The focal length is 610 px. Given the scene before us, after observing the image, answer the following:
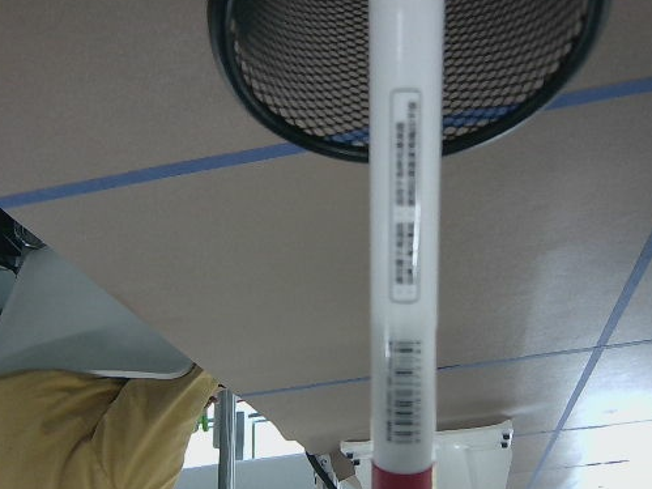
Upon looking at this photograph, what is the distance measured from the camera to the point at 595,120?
0.323 metres

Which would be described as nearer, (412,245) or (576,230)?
(412,245)

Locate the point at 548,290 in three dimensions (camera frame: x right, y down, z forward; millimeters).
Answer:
(189, 40, 507)

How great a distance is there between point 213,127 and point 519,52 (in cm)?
19.0

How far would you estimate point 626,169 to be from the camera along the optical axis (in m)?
0.361

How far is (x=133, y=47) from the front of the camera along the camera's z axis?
0.906 feet

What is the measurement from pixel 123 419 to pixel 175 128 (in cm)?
61.9

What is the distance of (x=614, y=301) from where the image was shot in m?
0.530

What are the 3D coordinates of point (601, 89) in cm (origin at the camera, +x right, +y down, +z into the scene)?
(14.0, -7.9, 30.2)

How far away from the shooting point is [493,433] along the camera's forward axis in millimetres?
914

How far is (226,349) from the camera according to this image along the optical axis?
0.602 metres

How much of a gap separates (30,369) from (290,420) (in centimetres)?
39.0

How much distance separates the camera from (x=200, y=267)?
0.454 m

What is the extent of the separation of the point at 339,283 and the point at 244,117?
0.653ft

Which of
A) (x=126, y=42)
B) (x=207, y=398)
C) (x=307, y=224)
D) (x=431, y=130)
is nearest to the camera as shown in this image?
(x=431, y=130)

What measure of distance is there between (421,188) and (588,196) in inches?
12.00

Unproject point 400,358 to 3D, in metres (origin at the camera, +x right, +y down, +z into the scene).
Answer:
(0.016, 0.025, 0.129)

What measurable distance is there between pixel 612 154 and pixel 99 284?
1.209ft

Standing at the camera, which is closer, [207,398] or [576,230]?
[576,230]

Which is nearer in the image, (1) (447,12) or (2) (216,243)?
(1) (447,12)

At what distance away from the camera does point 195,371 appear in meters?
0.867

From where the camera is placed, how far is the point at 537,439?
1011mm

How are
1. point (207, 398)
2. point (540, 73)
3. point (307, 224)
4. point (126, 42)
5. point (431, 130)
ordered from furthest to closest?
1. point (207, 398)
2. point (307, 224)
3. point (126, 42)
4. point (540, 73)
5. point (431, 130)
